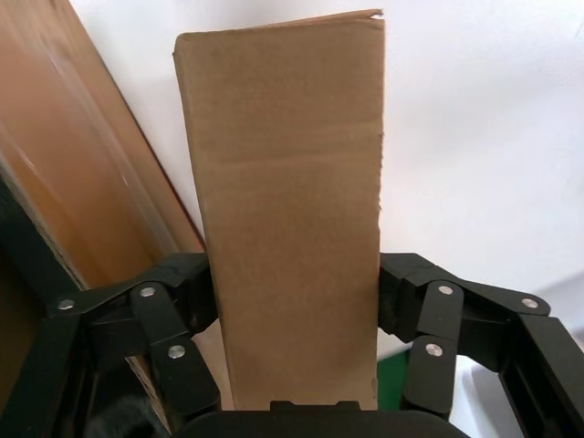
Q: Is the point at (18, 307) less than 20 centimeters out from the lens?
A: no
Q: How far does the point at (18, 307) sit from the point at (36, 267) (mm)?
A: 60 millimeters
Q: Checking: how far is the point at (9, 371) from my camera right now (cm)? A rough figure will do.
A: 44 centimeters
